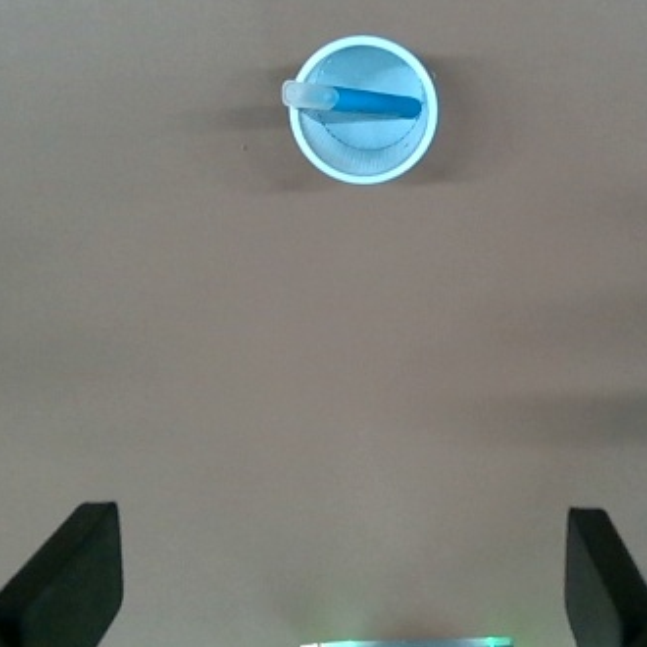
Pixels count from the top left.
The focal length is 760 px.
What's the spacing between the jaw tips and the light blue cup located at (x=367, y=155) (metres)? Round it. Format: JSON
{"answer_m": 0.40}
how far in front of the tool tip is the blue marker located at (x=361, y=102), along the approach
Give it in metres. Round it. Format: JSON
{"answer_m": 0.34}
tell me up or down in the wrist image to point at the blue marker located at (x=361, y=102)
Format: JSON
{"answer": "up"}
